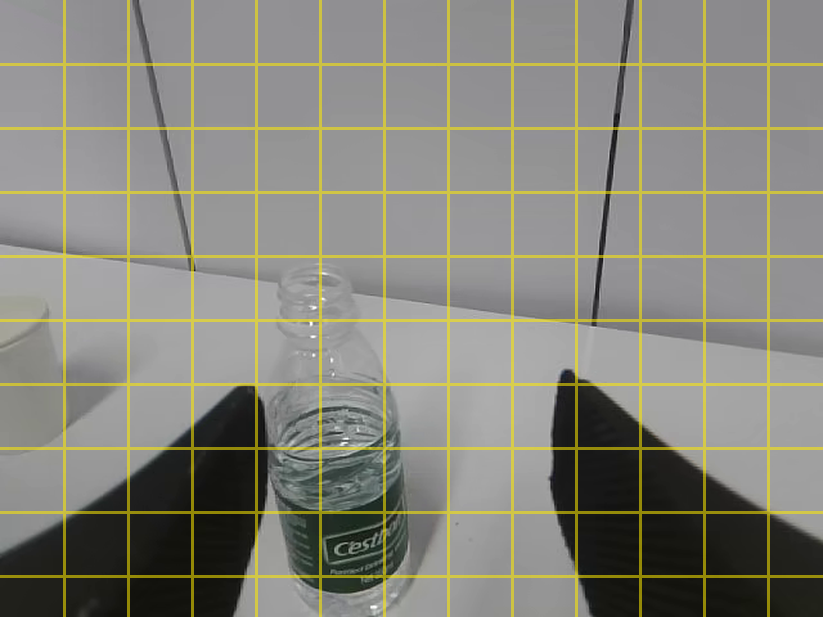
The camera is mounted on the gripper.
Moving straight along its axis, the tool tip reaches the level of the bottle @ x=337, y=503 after 10.7cm.
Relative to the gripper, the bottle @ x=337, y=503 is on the left.
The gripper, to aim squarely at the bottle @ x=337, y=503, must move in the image down.
